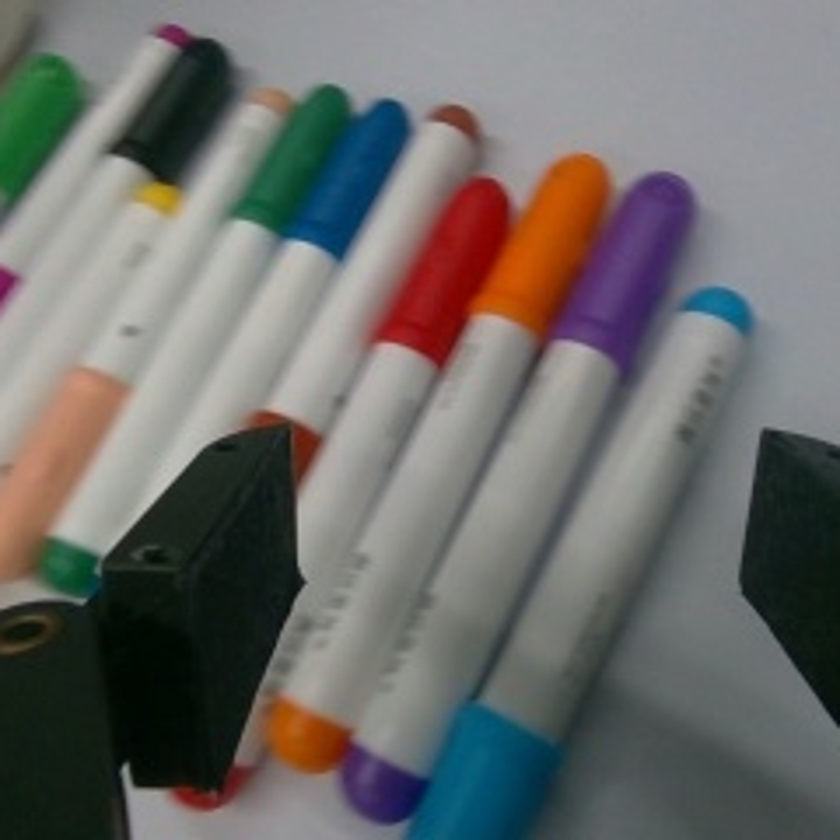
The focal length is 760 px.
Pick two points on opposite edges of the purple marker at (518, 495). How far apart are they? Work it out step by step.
Real span ≈ 1.5 cm
Edge pixels: (484, 478), (556, 514)
Span in pixels = √((556 − 484)² + (514 − 478)²) = 80 px
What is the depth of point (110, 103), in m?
0.207
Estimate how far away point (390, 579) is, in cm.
13.6
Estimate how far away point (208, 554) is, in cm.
7.0
